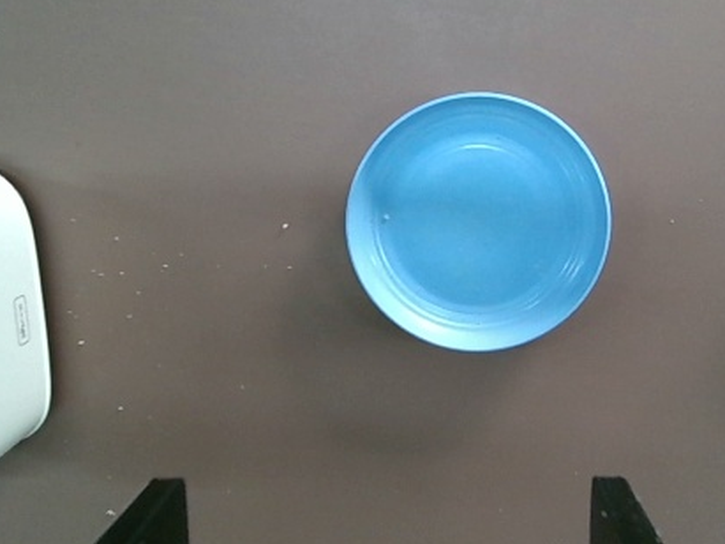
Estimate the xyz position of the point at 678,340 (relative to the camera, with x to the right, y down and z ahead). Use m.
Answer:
(0.259, 0.056, 0.539)

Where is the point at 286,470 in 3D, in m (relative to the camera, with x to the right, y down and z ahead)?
(-0.063, 0.170, 0.607)

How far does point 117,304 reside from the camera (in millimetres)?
581

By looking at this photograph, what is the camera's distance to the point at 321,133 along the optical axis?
1.724ft

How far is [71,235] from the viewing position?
569mm

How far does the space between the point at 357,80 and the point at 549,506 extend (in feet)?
1.29

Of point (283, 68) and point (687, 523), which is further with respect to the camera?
point (687, 523)

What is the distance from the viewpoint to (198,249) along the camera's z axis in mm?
561

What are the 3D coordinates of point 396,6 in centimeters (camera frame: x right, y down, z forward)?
(2.5, -19.6, 49.4)

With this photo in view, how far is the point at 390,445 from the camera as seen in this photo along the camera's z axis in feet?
1.94

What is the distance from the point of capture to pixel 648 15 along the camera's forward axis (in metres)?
0.47

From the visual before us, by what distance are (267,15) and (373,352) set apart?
0.28 m

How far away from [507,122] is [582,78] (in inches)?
2.66

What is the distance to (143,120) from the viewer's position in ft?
1.76

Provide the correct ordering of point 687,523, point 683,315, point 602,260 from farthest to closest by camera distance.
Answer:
point 687,523, point 683,315, point 602,260

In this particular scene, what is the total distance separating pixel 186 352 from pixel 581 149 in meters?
0.36

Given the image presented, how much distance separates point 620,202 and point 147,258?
1.241 ft

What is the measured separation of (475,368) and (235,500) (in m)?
0.24

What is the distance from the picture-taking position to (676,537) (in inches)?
23.13

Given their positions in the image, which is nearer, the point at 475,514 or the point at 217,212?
the point at 217,212

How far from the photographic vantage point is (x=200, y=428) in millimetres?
605

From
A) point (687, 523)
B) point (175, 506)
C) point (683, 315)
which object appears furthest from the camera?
point (687, 523)

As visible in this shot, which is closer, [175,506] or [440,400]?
[175,506]
